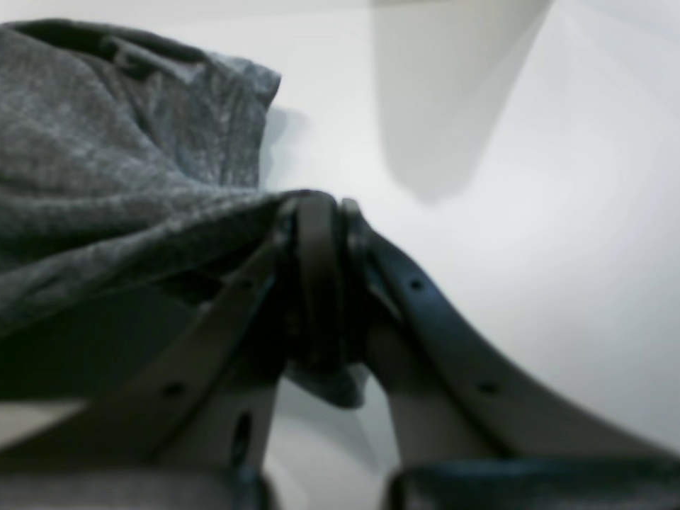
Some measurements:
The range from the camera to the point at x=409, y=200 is 242 mm.
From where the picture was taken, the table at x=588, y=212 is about 283 mm away.
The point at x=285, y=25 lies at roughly 255 mm from the camera.
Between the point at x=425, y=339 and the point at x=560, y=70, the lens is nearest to the point at x=425, y=339.
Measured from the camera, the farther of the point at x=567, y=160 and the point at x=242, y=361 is the point at x=567, y=160.
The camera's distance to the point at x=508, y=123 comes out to 287 mm.
